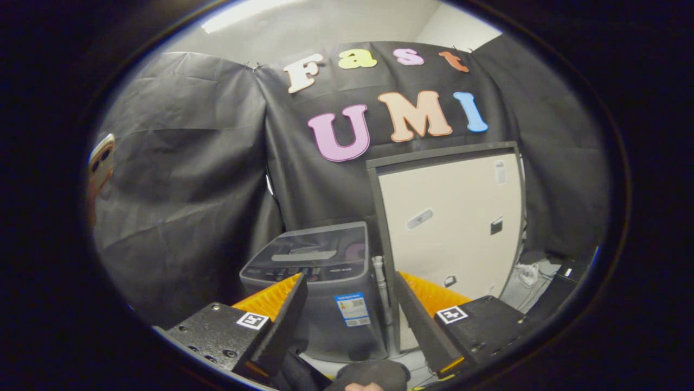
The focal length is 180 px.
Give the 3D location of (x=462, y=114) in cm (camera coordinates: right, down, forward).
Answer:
(55.8, -50.9, 65.6)

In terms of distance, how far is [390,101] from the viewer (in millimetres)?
686

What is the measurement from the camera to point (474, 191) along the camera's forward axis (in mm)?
279

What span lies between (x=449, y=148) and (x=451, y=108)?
664 mm

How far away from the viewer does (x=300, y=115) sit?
792 mm

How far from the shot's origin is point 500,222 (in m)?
0.285

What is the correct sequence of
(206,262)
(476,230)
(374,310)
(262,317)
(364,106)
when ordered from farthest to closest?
(364,106) → (206,262) → (374,310) → (476,230) → (262,317)

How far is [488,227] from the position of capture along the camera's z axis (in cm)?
29.0

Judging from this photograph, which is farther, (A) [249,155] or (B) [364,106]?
(B) [364,106]

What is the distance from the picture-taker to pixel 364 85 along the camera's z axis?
707 mm

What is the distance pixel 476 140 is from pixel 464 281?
771 mm

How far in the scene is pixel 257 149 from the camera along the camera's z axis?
2.325 feet

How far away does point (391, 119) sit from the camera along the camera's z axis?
721mm

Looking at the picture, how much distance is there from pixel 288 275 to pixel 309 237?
228 millimetres

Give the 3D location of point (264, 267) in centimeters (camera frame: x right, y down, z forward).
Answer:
(-23.4, 20.0, 40.9)

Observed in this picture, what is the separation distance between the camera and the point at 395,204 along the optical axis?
0.958ft

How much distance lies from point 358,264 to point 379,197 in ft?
0.624

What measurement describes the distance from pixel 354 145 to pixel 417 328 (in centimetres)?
82.0

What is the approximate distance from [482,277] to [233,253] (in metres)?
0.794

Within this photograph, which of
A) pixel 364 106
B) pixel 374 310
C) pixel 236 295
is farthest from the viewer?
pixel 364 106

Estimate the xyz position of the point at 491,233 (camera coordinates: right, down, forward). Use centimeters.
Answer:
(30.4, 7.6, 29.1)

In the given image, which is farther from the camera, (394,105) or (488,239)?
(394,105)

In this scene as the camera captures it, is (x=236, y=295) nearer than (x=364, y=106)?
Yes
